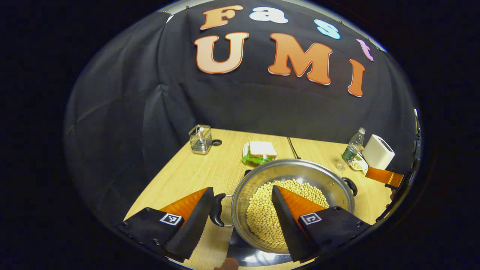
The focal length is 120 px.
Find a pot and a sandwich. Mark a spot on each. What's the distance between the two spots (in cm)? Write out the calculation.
Pot: pixel (282, 170), depth ≈ 30.2 cm
Sandwich: pixel (260, 155), depth ≈ 45.5 cm
Gap across the image ≈ 4.2 cm
Depth gap = 45.5 − 30.2 = 15.3 cm
Total distance = √(gap across the image² + depth gap²) = √(4.2² + 15.3²) = 15.9 cm
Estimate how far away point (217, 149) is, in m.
0.543
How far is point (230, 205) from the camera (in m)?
0.283
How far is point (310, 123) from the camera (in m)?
0.615
